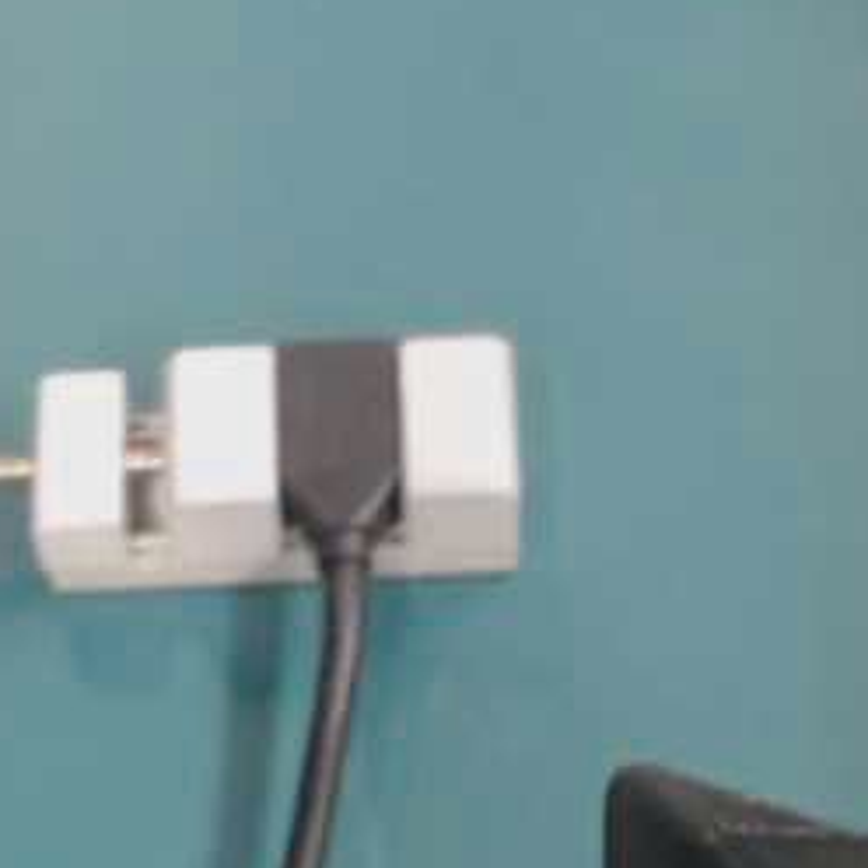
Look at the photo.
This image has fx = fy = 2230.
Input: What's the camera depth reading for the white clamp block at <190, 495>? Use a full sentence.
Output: The photo places the white clamp block at <190, 495> at a depth of 29.7 cm.
